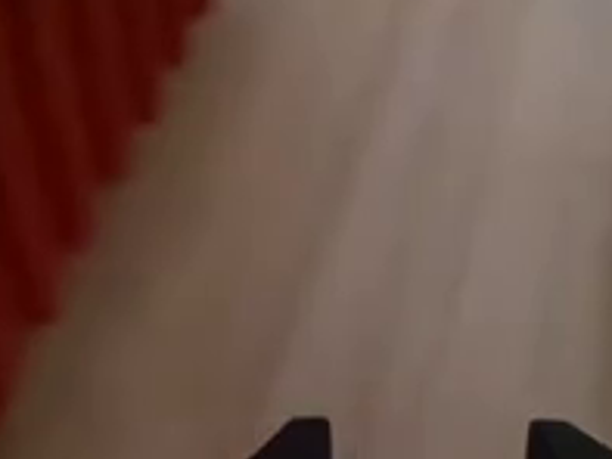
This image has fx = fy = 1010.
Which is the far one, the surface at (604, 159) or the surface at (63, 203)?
the surface at (604, 159)

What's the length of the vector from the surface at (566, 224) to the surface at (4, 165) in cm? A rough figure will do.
24 cm

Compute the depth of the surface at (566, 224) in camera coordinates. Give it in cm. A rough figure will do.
42 cm

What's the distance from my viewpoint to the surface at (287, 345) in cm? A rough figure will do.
38 cm

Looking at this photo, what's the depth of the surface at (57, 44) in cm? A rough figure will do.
28 cm

